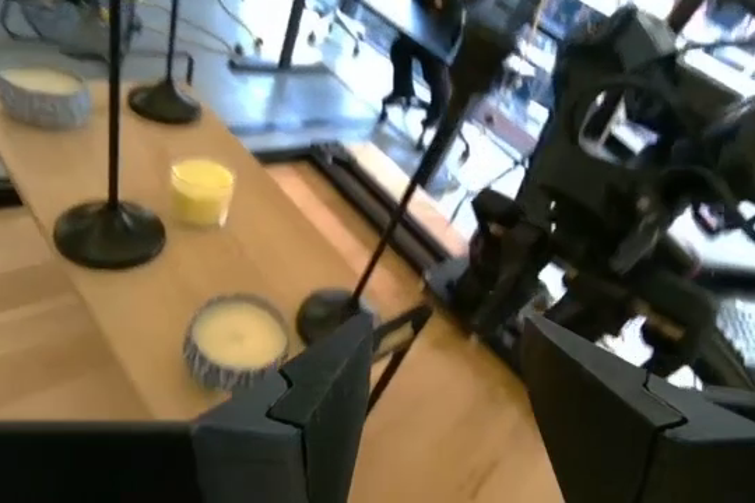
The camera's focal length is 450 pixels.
### If this photo were rotated 180 degrees, would the round candle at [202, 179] end up right of centre?
yes

### To avoid crossing, the arm entering from the image's left edge should take which object, the round candle or the blue patterned cup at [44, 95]?
the blue patterned cup

### Someone who gets it right says the blue patterned cup is on which side of the gripper in the camera view, left or right?
left

